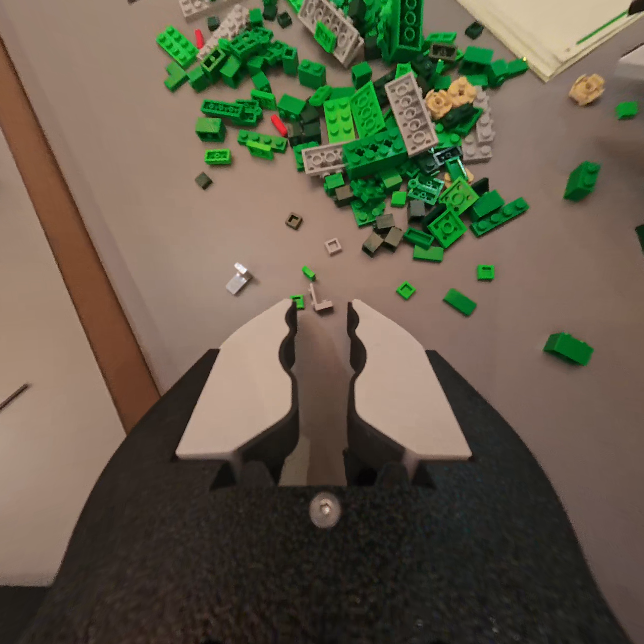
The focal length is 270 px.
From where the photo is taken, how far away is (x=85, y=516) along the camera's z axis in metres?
0.052

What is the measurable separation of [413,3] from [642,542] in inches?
12.16

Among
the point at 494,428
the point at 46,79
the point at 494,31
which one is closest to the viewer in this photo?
the point at 494,428

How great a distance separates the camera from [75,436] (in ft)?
0.416

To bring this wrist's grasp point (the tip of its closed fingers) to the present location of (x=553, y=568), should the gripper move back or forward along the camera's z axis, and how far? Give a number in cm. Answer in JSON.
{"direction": "back", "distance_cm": 9.8}

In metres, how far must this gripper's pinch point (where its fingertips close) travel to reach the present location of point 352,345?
0.046

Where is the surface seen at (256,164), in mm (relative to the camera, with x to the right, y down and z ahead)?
(-42, -101, 173)

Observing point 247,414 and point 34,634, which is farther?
point 247,414

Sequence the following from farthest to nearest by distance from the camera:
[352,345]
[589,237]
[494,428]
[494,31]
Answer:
[494,31] > [589,237] > [352,345] > [494,428]

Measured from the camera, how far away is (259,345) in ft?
0.316

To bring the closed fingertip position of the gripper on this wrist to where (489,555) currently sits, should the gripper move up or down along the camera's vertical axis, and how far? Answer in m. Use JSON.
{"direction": "down", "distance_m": 0.047}

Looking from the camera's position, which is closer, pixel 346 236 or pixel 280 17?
pixel 346 236

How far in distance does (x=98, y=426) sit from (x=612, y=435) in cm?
24.9

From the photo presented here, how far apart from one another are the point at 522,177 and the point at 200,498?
0.691ft

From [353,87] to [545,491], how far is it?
223 mm

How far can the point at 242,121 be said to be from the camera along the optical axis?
0.565ft

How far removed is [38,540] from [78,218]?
17.8cm

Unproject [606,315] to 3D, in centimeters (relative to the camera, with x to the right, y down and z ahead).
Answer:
(15.0, -0.4, 14.2)

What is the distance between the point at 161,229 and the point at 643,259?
0.909 ft

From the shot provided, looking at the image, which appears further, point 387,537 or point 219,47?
point 219,47

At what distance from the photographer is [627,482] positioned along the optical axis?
0.131 meters

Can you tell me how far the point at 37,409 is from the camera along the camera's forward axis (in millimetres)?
130

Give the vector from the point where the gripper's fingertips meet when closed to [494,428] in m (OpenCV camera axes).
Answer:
(0.044, 0.036, -0.075)

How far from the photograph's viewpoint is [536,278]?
0.487 feet

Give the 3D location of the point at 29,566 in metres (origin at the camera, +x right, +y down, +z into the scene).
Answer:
(-0.130, 0.109, 0.120)

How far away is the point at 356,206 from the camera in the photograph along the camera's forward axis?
0.159m

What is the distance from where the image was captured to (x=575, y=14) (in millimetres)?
166
